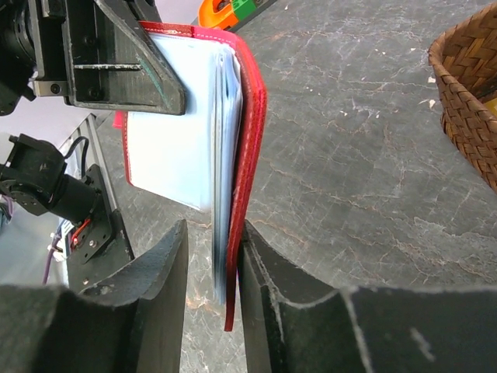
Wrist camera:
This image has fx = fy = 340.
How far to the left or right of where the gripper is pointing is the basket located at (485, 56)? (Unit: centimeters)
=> 18.2 right
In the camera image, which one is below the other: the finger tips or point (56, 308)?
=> point (56, 308)
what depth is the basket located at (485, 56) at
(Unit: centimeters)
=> 22.3
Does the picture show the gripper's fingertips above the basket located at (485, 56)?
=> no
